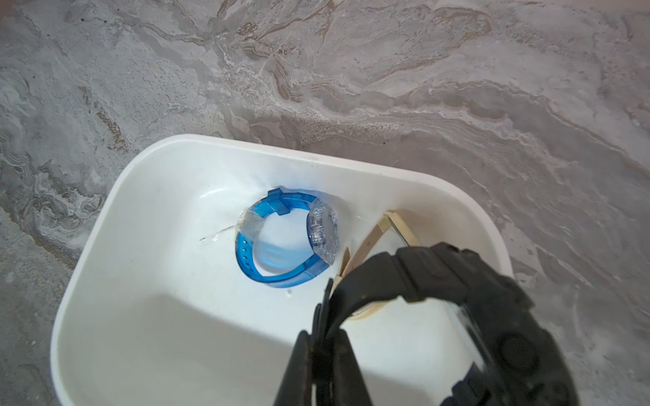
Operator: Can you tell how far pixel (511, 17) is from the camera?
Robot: 0.239 meters
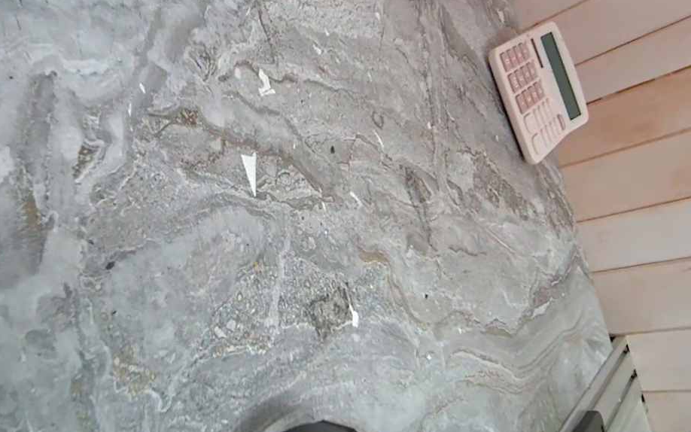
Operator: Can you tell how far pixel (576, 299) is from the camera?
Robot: 0.581 meters
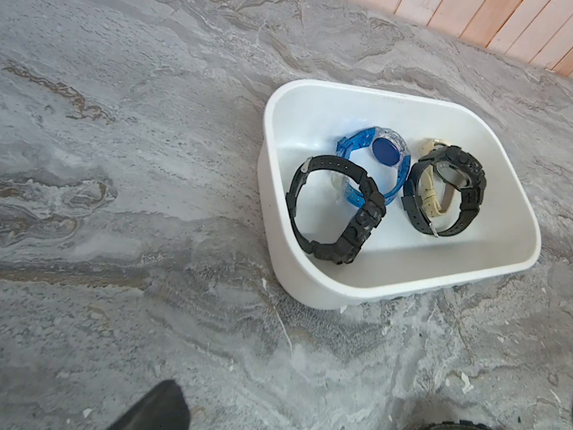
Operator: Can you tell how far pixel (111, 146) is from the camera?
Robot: 0.303 meters
